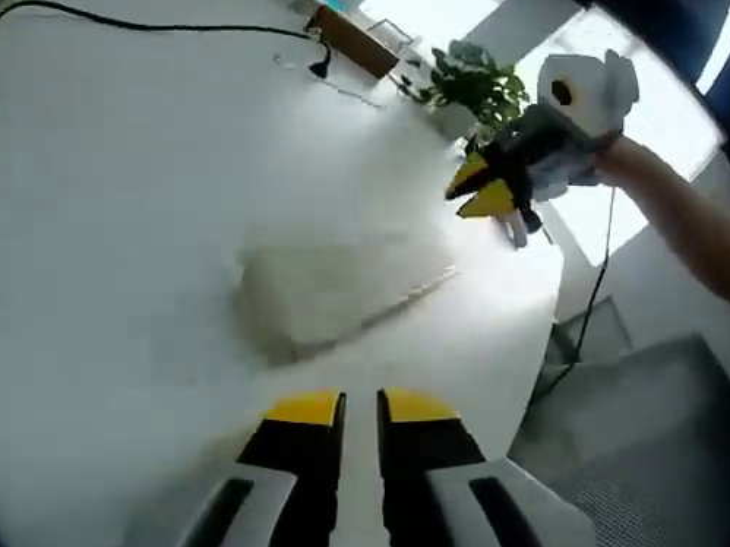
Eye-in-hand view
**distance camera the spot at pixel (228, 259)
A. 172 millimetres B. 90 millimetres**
A

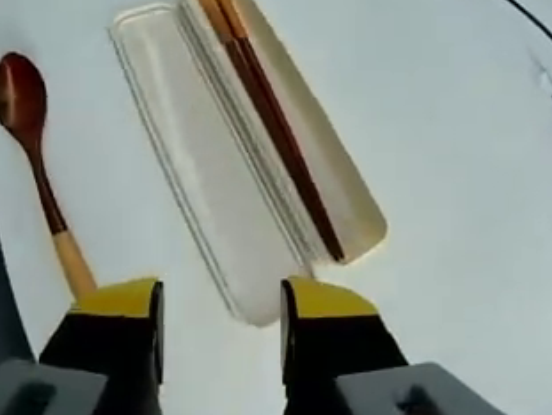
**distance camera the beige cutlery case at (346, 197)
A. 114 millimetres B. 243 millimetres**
B

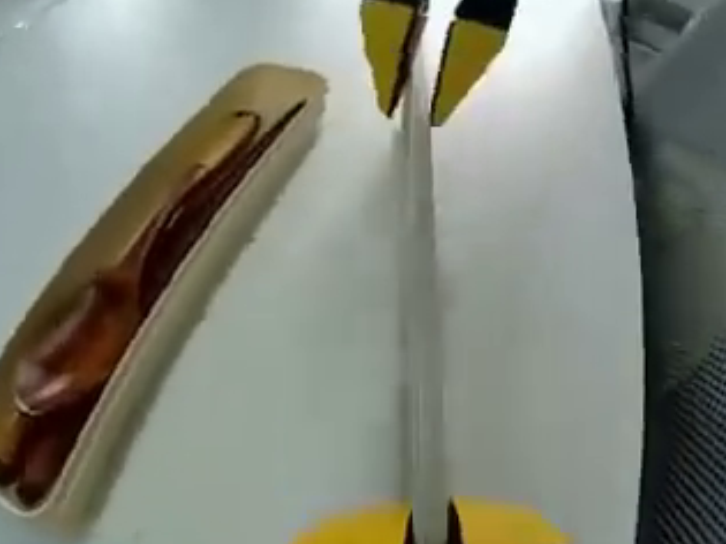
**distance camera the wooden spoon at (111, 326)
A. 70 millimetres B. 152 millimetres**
B

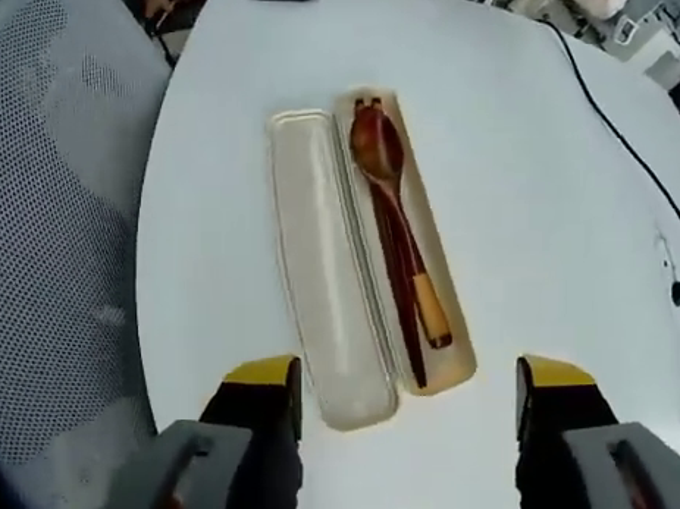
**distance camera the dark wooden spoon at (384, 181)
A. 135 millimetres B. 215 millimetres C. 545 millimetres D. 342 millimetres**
B

